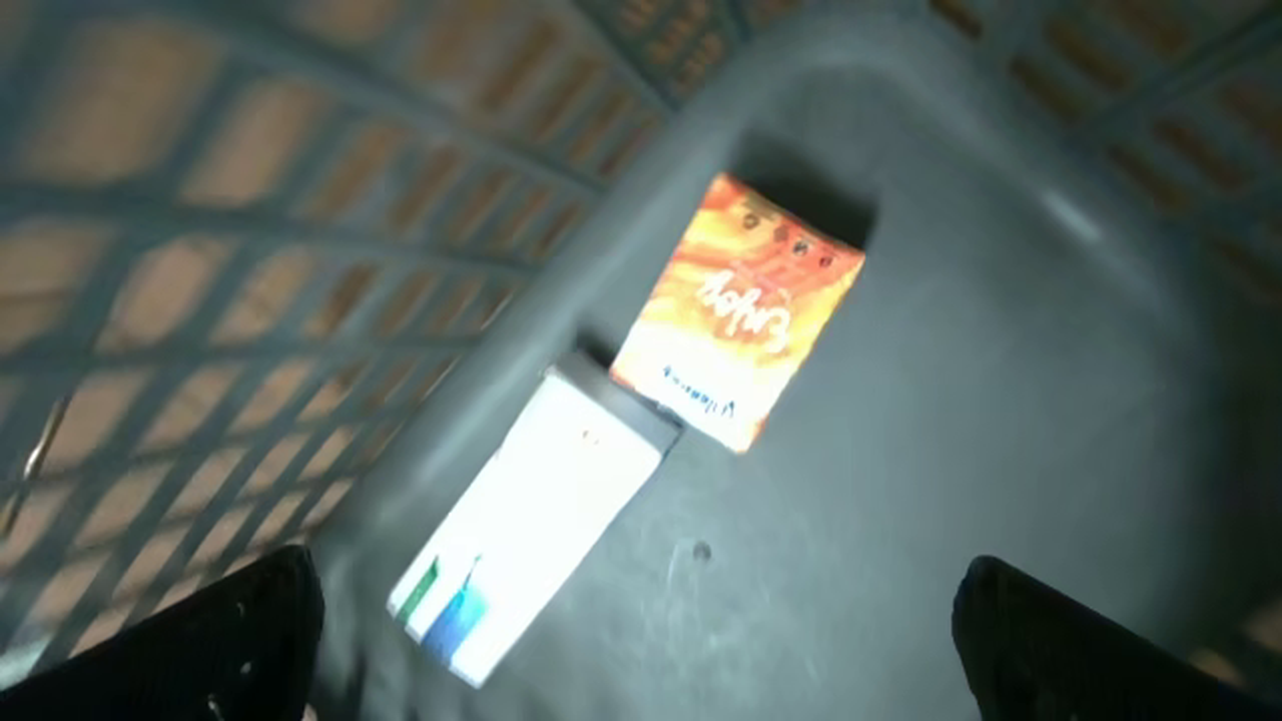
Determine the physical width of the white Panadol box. 4.7 cm
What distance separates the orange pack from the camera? 19.6 cm
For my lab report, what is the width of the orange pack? 5.0 cm
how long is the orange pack 7.2 cm
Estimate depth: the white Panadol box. 22.3 cm
